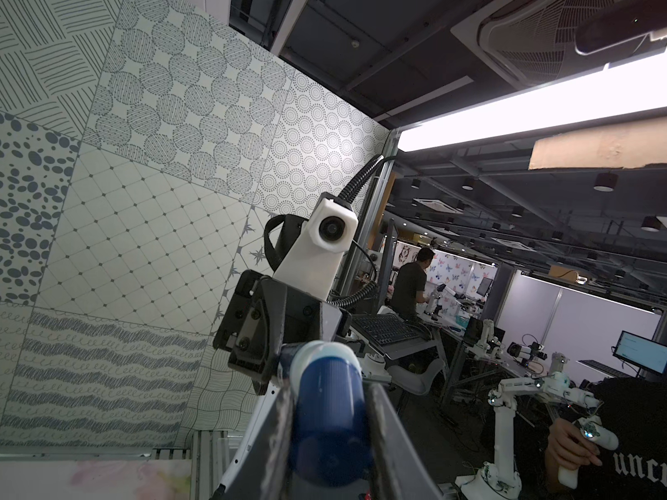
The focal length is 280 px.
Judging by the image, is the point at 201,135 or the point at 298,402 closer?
the point at 298,402

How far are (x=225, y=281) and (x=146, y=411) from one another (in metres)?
0.359

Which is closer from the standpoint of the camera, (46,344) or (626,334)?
(46,344)

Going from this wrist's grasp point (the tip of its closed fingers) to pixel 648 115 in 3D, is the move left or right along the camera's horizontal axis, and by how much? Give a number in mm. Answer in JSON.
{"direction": "right", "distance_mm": 390}

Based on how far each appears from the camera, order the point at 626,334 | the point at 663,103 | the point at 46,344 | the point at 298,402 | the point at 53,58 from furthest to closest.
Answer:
the point at 626,334 > the point at 46,344 > the point at 53,58 > the point at 663,103 > the point at 298,402

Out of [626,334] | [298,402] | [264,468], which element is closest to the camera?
[264,468]

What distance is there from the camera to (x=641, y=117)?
35.3 cm

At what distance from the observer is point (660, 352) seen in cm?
194.4

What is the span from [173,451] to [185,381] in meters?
0.162

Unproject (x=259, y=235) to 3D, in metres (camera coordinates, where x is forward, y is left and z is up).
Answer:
(0.742, 0.197, 0.038)

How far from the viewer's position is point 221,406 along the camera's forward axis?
31.06 inches

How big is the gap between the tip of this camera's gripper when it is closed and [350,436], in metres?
0.018

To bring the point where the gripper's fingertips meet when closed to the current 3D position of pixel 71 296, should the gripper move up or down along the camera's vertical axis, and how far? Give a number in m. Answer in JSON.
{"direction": "down", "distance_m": 0.045}

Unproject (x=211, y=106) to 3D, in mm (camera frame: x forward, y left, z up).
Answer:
(638, 283, 310)

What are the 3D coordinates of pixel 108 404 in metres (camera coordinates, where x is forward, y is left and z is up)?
(0.674, 0.540, -0.346)

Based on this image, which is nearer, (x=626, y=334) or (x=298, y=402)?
(x=298, y=402)

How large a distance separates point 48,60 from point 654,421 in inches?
58.16

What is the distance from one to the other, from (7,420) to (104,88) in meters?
0.694

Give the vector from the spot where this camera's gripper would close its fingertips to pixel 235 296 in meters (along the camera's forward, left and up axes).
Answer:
(0.123, 0.076, 0.015)

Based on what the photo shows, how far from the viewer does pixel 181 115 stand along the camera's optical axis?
2.030ft

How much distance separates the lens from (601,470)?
71.3cm

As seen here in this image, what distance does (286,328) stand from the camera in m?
0.222

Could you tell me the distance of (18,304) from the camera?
56.9cm

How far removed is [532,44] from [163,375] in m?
2.487

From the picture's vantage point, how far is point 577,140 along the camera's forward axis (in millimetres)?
419

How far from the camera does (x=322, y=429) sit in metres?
0.078

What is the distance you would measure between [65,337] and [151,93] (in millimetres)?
532
